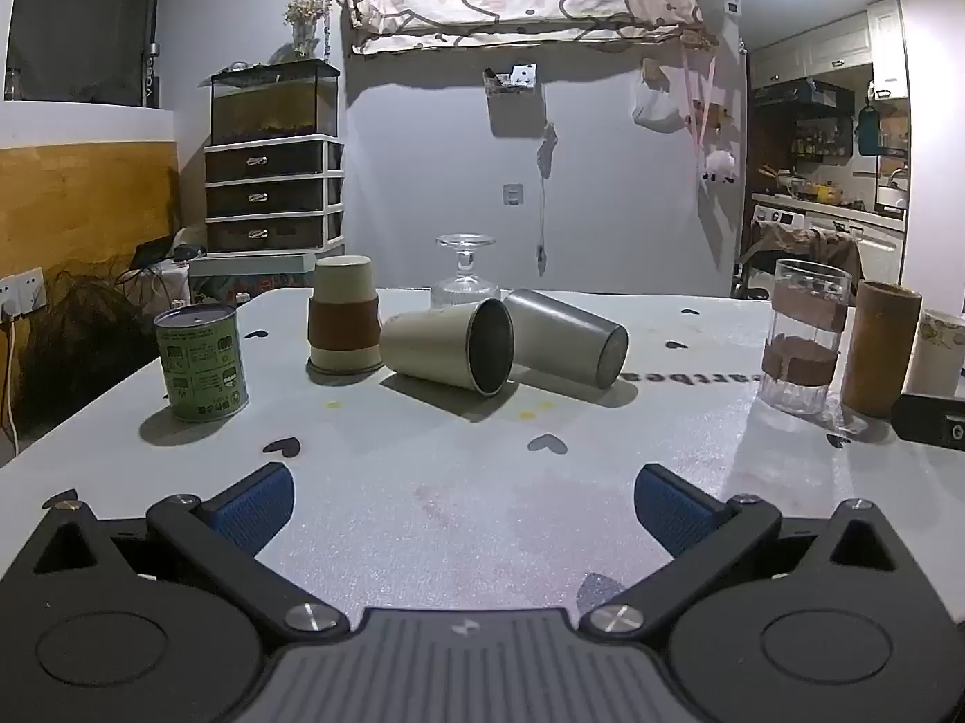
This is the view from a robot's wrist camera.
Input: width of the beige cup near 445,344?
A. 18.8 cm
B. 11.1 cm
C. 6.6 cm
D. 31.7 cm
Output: C
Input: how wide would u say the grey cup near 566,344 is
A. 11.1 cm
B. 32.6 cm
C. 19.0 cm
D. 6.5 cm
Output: D
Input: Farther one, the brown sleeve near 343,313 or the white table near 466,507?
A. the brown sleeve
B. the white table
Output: A
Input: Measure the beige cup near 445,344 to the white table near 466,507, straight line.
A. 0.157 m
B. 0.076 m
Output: A
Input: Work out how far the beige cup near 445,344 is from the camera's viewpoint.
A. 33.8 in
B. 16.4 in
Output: B
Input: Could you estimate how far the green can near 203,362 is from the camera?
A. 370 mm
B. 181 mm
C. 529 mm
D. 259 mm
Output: A
